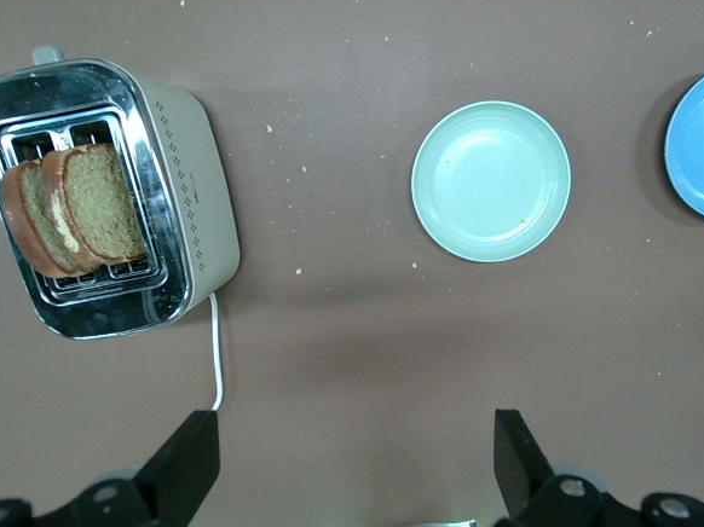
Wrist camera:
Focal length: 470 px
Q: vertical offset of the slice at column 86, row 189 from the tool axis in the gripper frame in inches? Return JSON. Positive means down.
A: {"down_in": -3.4}
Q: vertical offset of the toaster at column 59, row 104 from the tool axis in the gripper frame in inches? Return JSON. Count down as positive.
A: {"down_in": -6.3}
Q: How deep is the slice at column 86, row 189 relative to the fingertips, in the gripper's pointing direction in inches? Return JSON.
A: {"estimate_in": 9.3}
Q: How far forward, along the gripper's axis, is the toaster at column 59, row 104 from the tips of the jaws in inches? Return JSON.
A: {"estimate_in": 9.8}
